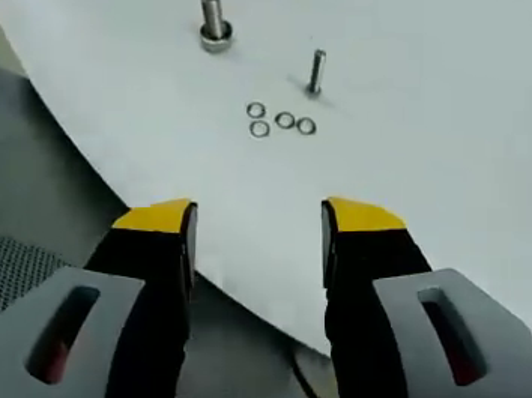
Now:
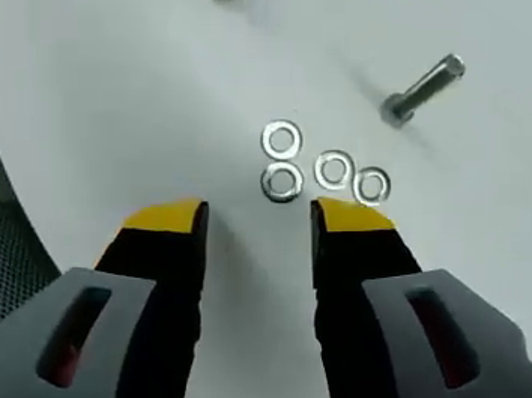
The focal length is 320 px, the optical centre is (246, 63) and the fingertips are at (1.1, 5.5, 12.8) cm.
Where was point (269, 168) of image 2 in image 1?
[252, 123]
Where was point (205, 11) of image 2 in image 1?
[207, 59]
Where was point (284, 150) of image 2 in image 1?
[258, 115]
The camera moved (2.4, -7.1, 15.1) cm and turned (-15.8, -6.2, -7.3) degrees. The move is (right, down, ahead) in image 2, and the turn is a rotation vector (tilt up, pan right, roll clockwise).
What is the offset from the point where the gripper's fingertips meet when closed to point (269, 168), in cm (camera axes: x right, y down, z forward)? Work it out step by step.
In image 1: (252, 123)
Lens distortion: small
Without the rotation = (252, 123) rotated by (15.8, 6.2, 7.3) degrees = (285, 37)
Disparity in y = 37 - 168 = -131 px
Pixels from centre = 37 - 63 = -26 px
Depth = (focal length * move down - pixels from centre * move ahead) / disparity = (320 * (-7.1) - (-26) * 15.1) / (-131) = (-2272 - (-392.6)) / (-131) = -1879.4 / (-131) = 14.3 cm
Right of the camera ~ 1.1 cm
Down from the camera ~ 4.9 cm
Offset = (right, down, depth) - fingertips = (1.1, 4.9, 14.3) - (1.1, 5.5, 12.8) = (0.0, -0.6, 1.5) cm
If I closed now, would that point be between the fingertips? no
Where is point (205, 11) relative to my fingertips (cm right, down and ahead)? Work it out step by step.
In image 1: (207, 59)
Lens distortion: small
Without the rotation = (207, 59) rotated by (15.8, 6.2, 7.3) degrees = (248, -34)
Disparity in y = -34 - 11 = -45 px
Pixels from centre = -34 - 63 = -97 px
Depth = (focal length * move down - pixels from centre * move ahead) / disparity = (320 * (-7.1) - (-97) * 15.1) / (-45) = (-2272 - (-1464.7)) / (-45) = -807.3 / (-45) = 17.9 cm
Right of the camera = (x - centre x) * depth / focal length = (205 - 246) * 17.9 / 320 = -2.3 cm
Down from the camera = (y - centre y) * depth / focal length = (11 - 63) * 17.9 / 320 = -2.9 cm
Offset = (right, down, depth) - fingertips = (-2.3, -2.9, 17.9) - (1.1, 5.5, 12.8) = (-3.4, -8.4, 5.1) cm
If I closed now, would that point be between the fingertips? no
